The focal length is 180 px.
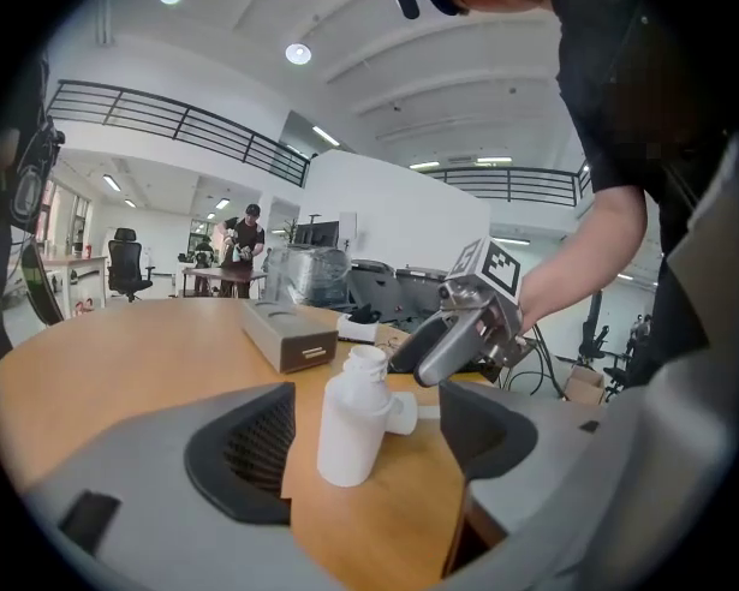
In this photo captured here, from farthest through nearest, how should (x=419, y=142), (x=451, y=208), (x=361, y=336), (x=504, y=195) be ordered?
1. (x=419, y=142)
2. (x=504, y=195)
3. (x=451, y=208)
4. (x=361, y=336)

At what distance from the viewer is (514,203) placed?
3767 millimetres

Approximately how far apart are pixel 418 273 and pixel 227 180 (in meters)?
5.368

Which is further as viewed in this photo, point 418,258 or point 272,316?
point 418,258

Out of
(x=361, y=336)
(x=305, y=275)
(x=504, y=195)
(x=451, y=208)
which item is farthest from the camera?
(x=504, y=195)

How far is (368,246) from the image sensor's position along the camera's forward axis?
12.893 ft

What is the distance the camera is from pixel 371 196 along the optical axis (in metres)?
3.853

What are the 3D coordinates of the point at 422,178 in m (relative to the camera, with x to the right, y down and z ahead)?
(1.059, -2.345, 3.169)

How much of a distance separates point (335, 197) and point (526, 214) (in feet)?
16.867

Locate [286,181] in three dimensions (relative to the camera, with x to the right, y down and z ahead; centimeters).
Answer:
(-262.0, -357.8, 486.4)

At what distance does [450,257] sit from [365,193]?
249.4 cm

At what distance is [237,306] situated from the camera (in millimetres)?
767

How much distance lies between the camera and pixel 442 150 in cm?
696.6

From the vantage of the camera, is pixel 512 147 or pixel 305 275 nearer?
pixel 305 275

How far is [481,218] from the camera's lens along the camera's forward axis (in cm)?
266.3

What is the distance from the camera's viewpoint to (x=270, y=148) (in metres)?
4.232

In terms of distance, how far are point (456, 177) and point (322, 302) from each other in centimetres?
569.3

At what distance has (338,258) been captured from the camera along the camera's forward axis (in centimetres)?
189.6

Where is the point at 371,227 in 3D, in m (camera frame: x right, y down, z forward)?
(0.053, -1.508, 3.866)

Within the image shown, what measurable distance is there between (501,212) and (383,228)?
11.046 feet

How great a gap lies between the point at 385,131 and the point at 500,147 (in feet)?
17.134

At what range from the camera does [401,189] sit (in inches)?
134.76

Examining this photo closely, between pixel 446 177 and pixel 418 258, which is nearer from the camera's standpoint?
pixel 418 258
